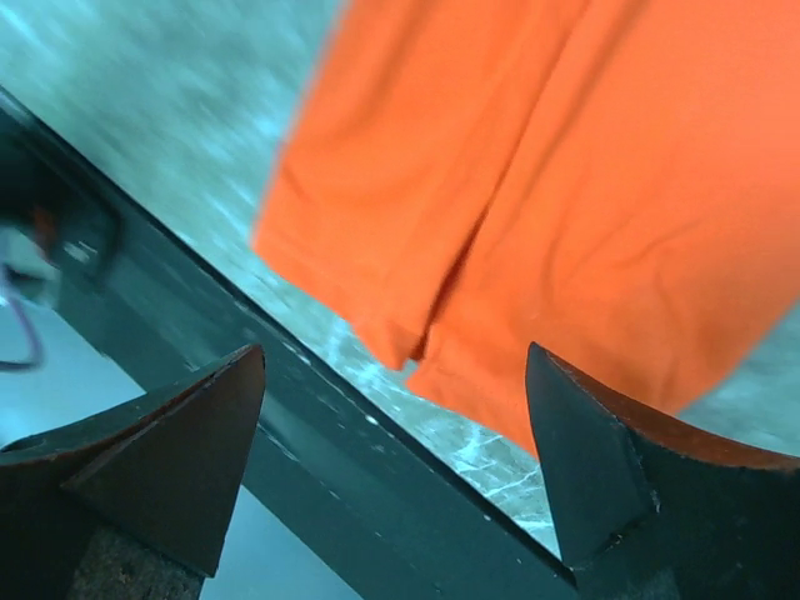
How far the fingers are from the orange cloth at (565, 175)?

10.1 centimeters

